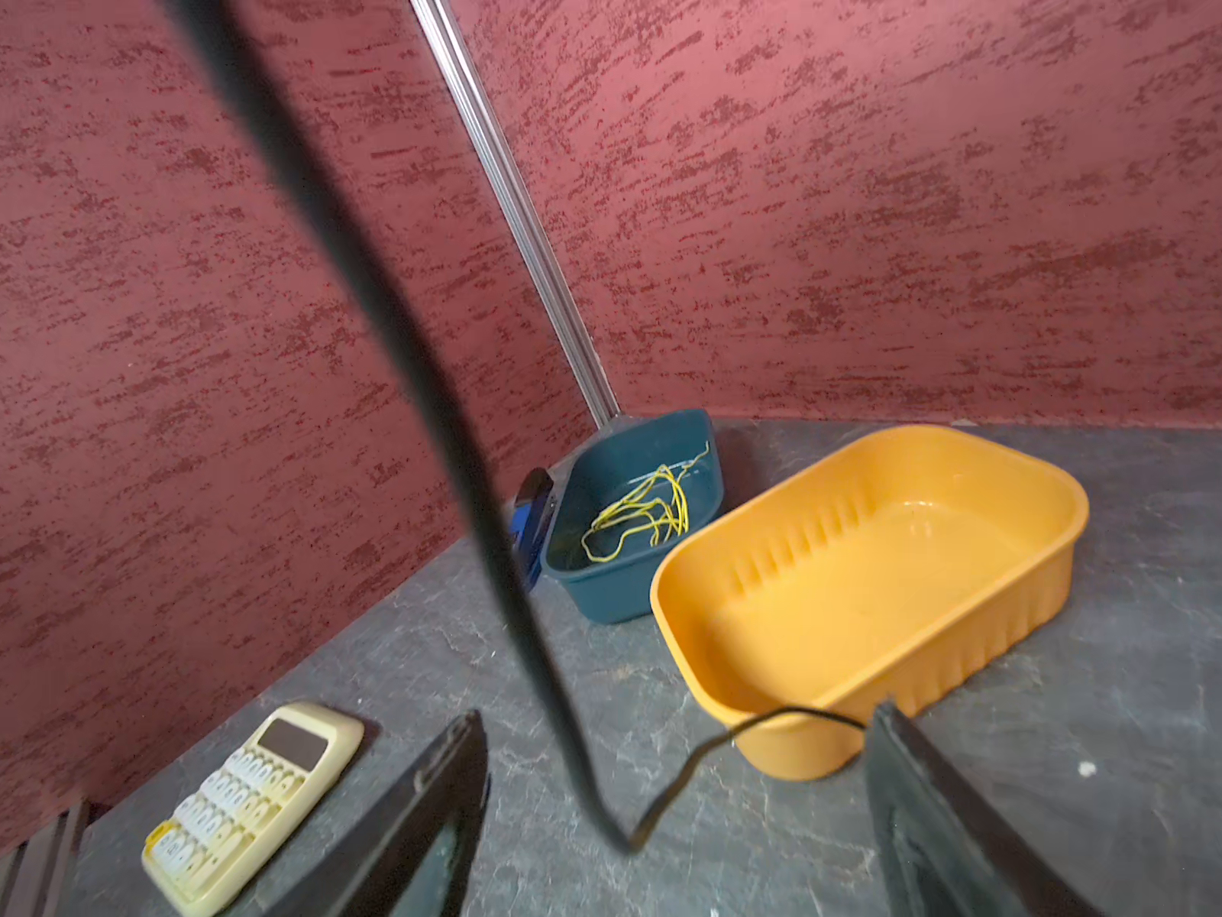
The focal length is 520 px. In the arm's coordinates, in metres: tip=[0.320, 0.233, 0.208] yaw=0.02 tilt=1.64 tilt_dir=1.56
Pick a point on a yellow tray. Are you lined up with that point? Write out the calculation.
Yellow tray: pixel (884, 571)
Spot straight below the gripper: below the picture
Offset right in the picture ~ 0.098 m
Offset up in the picture ~ 0.239 m
Picture right, in the arm's axes = (cos(yaw), sin(yaw)) = (cos(0.02), sin(0.02)) = (1.000, 0.020)
Picture up, in the arm's axes = (-sin(yaw), cos(yaw)) = (-0.020, 1.000)
Move = offset right * picture right + offset up * picture up = 0.098 * (1.000, 0.020) + 0.239 * (-0.020, 1.000) = (0.093, 0.241) m
Target = tip + move = (0.320, 0.233) + (0.093, 0.241) = (0.413, 0.474) m
Length of the move = sqrt(0.093**2 + 0.241**2) = 0.258 m
Lined up (within 0.02 m)? 0.258 >= 0.02, so no
